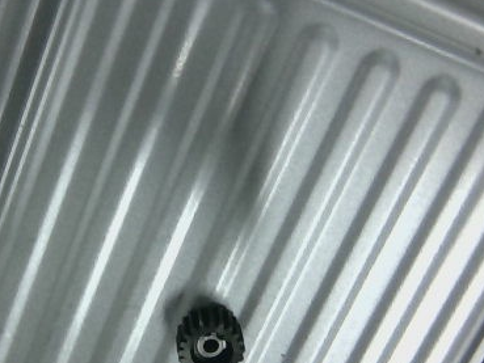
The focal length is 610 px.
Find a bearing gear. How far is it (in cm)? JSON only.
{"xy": [210, 338], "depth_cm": 19.4}
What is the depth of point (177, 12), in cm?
17.7
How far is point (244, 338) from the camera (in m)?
0.204
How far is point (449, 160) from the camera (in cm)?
18.8
